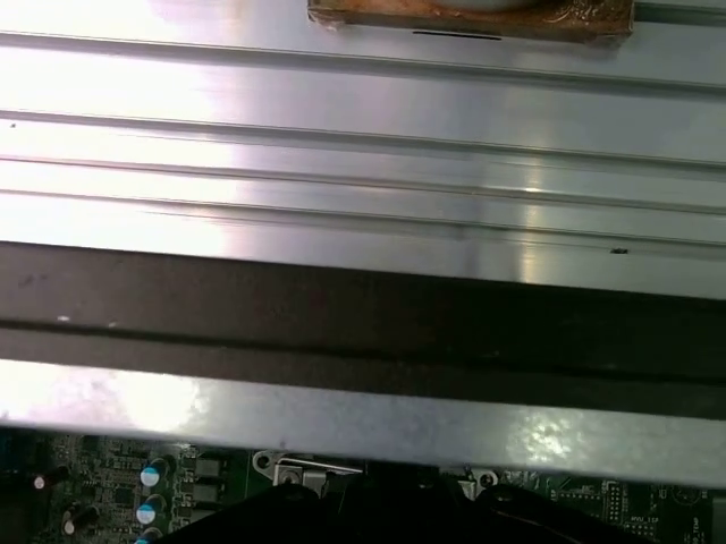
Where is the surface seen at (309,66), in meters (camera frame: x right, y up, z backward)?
(-0.026, 0.104, -0.222)

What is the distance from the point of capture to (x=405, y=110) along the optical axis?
0.221 meters

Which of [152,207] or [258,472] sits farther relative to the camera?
[152,207]

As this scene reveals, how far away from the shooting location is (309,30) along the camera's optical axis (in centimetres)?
22.2

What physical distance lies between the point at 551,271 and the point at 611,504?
10.7 cm

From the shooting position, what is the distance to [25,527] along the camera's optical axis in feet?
0.596

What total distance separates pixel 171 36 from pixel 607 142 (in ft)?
0.729

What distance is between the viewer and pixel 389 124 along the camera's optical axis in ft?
0.726

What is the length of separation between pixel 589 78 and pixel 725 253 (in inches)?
4.41

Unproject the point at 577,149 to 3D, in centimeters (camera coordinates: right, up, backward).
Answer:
(10.7, 6.3, -22.0)

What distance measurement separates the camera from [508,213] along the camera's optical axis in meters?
0.226

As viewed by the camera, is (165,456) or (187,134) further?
(187,134)

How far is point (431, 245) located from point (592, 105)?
104mm

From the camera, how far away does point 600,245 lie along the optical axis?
226mm

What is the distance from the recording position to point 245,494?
0.618ft

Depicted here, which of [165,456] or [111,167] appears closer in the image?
[165,456]

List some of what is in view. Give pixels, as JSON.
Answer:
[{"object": "dark case wall", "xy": [363, 328]}]

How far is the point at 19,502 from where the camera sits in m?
0.177
